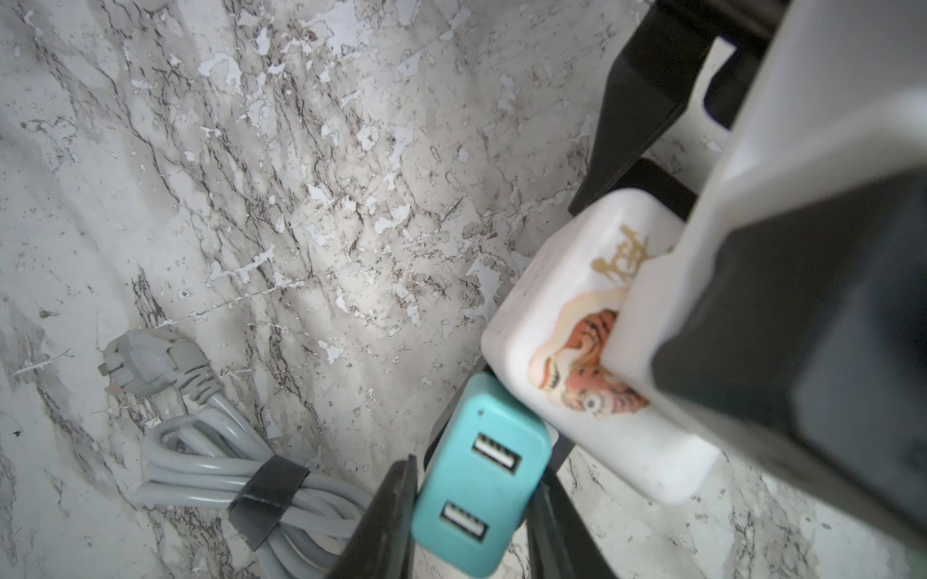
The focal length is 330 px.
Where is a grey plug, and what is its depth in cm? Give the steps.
Position in the image: (152, 360)
Opposite edges: (158, 391), (165, 330)
Size in pixels = √((165 − 158)² + (391 − 330)²) = 61 px
Physical size ≈ 3.7 cm
Depth = focal length × physical size ÷ size in pixels = 330 × 3.7 ÷ 61 = 20.0 cm
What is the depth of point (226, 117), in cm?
18.5
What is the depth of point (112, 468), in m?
0.21
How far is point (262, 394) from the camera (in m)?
0.20
